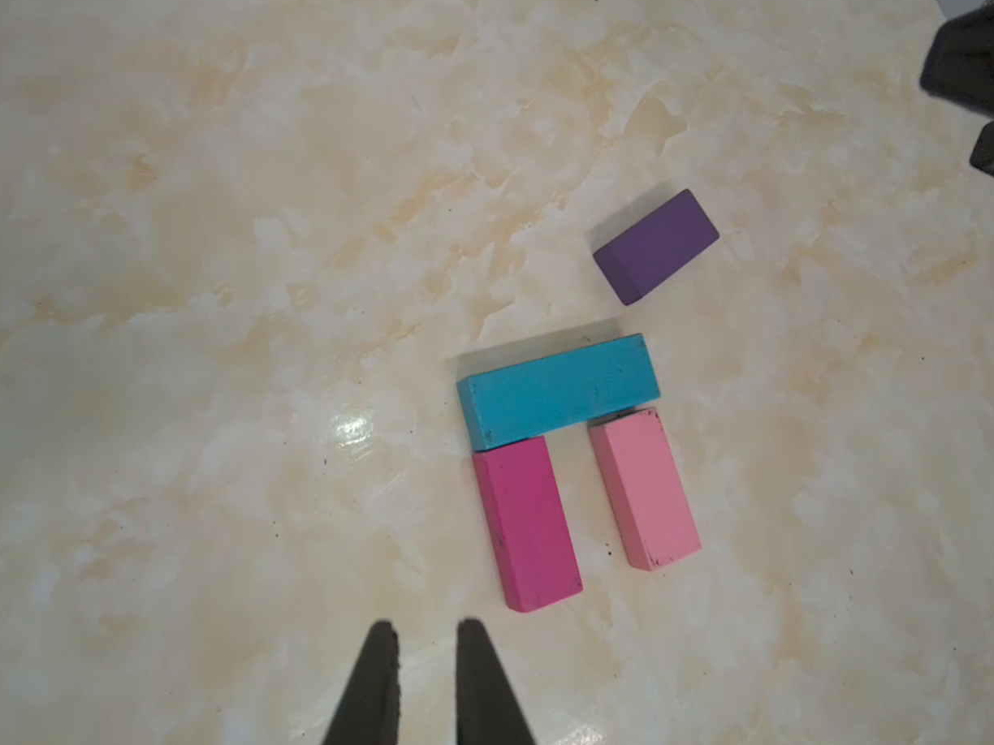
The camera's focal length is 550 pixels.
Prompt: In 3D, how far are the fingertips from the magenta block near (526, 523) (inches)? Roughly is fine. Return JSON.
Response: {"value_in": 5}

